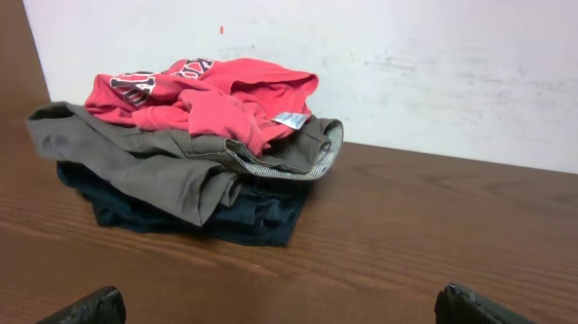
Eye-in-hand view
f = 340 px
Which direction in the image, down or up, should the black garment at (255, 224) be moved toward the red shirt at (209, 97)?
Up

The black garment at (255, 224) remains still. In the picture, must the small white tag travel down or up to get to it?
Down

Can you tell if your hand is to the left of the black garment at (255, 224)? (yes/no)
No

